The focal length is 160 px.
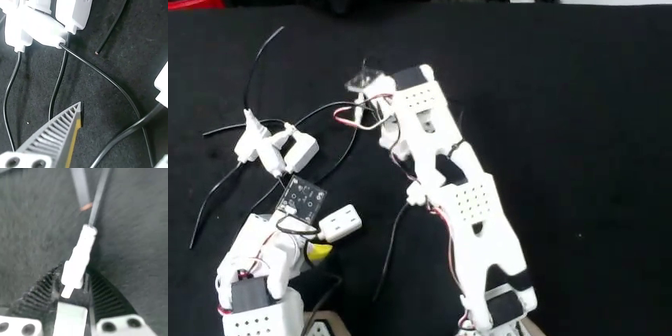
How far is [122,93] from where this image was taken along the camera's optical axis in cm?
13.8

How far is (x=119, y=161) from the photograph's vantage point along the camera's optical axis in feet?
0.440

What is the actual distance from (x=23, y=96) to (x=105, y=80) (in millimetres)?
102

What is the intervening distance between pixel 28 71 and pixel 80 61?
0.069 m

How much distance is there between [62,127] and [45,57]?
101 mm

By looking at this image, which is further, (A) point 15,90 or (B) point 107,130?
(A) point 15,90

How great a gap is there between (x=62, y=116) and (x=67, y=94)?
5.5 cm

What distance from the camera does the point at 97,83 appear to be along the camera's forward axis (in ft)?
0.487

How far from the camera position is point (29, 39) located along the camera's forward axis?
0.567ft

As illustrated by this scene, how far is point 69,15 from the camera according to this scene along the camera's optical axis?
140 mm

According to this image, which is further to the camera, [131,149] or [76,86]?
[76,86]

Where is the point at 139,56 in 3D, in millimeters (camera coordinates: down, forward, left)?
(-24, 133, -47)

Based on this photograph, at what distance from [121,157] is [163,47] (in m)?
0.097

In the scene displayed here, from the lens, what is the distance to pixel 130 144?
131 mm

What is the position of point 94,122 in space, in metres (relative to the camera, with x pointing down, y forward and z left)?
(0.036, 0.147, -0.010)

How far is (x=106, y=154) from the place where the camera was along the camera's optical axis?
0.140 meters

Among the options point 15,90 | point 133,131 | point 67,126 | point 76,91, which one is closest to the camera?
point 67,126

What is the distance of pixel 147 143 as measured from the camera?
0.124m

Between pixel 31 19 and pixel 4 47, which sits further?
pixel 4 47

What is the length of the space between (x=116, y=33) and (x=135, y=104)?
0.066 m

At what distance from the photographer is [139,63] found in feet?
0.436

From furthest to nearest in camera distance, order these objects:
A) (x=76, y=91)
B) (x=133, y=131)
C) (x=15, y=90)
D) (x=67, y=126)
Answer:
(x=15, y=90), (x=76, y=91), (x=133, y=131), (x=67, y=126)

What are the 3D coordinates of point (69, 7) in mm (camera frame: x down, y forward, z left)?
(-66, 138, 13)
